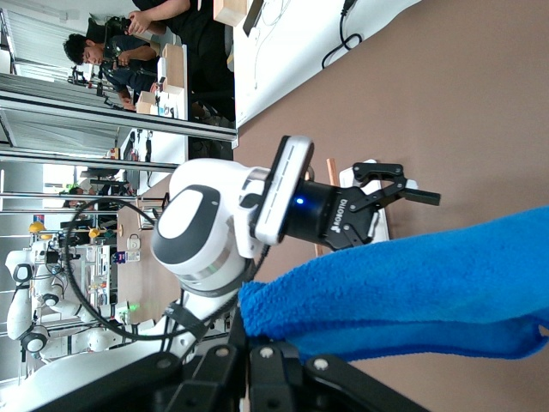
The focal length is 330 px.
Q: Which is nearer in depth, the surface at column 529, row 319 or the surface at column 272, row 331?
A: The surface at column 272, row 331
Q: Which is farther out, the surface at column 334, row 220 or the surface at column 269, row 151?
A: The surface at column 269, row 151
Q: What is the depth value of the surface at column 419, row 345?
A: About 0.173 metres
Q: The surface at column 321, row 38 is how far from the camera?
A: About 0.863 metres
